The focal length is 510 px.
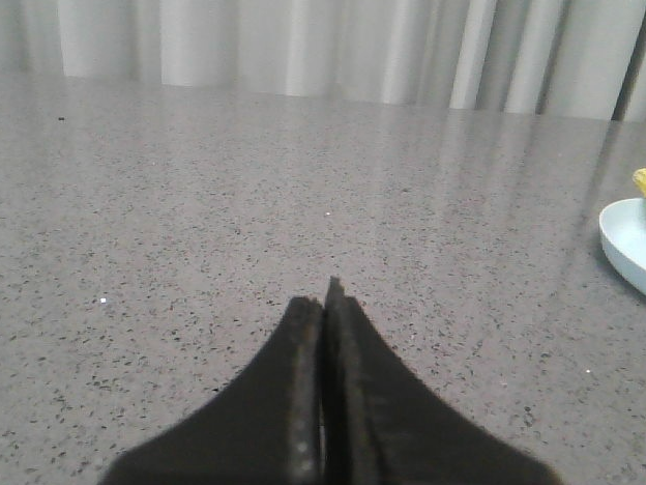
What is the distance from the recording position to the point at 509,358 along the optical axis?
241 millimetres

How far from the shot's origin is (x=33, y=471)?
171mm

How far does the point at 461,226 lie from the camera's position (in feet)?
1.20

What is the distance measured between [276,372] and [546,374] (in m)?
0.19

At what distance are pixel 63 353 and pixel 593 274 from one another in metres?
0.30

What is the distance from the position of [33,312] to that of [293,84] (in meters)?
0.55

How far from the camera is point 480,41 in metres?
0.69

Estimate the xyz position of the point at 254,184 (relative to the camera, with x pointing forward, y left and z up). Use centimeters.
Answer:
(40.4, 5.5, 4.6)

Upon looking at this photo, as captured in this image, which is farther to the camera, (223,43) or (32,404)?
(223,43)

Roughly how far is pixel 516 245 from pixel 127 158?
0.32 metres

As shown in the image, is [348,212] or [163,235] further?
[348,212]

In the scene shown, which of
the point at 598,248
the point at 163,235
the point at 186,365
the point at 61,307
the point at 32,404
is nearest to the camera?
the point at 32,404

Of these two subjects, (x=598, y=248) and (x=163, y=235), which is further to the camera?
(x=598, y=248)

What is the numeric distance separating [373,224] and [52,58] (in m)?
0.59

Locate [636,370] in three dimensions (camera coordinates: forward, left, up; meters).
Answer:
(0.240, -0.145, -0.059)

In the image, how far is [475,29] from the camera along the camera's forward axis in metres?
0.68

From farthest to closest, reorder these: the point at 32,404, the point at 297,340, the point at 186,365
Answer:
the point at 186,365 → the point at 32,404 → the point at 297,340

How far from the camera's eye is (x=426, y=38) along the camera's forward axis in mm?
703

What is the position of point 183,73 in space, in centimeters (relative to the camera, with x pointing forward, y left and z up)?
(69.6, 19.3, 23.4)

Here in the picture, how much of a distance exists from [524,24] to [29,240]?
0.67 m

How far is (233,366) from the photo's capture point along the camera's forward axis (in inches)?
8.67

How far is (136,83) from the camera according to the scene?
70.3 cm

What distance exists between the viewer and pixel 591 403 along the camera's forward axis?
21.9 cm
